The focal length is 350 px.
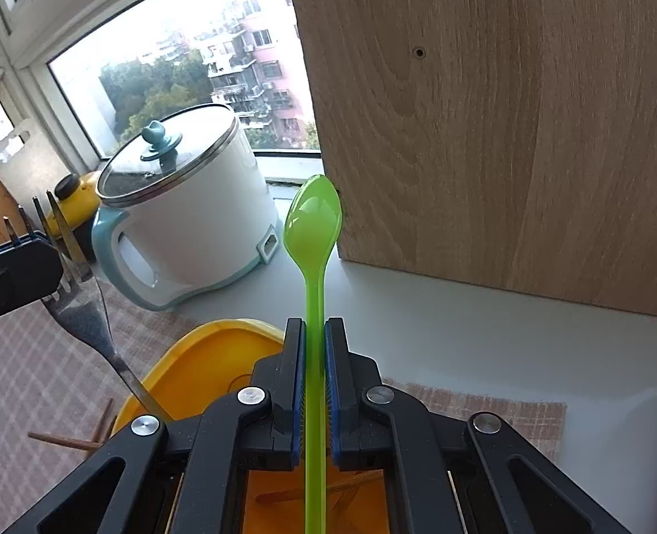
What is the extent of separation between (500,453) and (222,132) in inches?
12.23

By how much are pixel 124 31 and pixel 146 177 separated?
32.2 centimetres

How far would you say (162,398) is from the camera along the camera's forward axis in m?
0.159

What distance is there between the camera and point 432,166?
246 mm

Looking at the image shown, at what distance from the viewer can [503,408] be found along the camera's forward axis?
229 millimetres

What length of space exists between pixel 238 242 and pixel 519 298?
0.281 metres

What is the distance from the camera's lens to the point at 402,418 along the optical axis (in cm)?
7.3

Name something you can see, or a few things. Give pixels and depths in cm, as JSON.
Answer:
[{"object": "yellow tub", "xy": [210, 343], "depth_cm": 17.0}]

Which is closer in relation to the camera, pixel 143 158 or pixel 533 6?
pixel 533 6

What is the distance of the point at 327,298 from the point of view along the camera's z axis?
336 millimetres

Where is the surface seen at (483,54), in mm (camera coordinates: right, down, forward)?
(101, -132, 172)

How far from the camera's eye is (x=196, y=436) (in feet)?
0.214

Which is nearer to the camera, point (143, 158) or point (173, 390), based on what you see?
point (173, 390)

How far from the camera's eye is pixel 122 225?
0.871 ft

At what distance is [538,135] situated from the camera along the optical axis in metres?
0.192

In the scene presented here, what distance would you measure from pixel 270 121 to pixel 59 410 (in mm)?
474

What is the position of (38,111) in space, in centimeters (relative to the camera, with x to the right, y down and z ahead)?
(-62.7, -32.2, 48.6)

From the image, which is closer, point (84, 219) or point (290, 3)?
point (290, 3)
